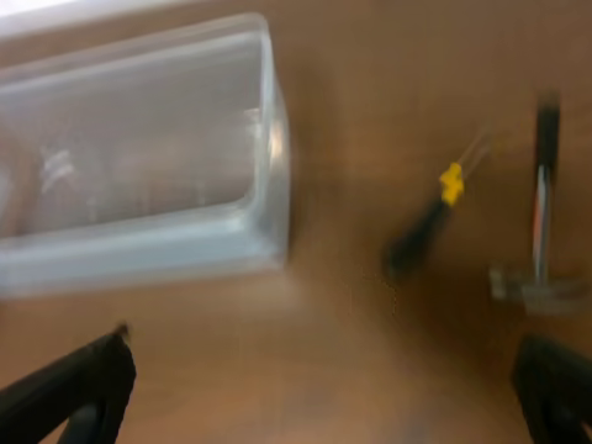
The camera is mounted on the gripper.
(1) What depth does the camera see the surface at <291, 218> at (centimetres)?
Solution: Looks like 35 cm.
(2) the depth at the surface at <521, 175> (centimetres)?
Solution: I'd estimate 31 cm.
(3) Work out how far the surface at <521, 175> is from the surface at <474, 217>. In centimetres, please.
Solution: ~5 cm
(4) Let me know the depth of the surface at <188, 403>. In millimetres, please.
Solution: Close to 299 mm.
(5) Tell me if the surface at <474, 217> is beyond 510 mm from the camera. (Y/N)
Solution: N.
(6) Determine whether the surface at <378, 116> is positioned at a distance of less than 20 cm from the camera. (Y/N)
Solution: N.
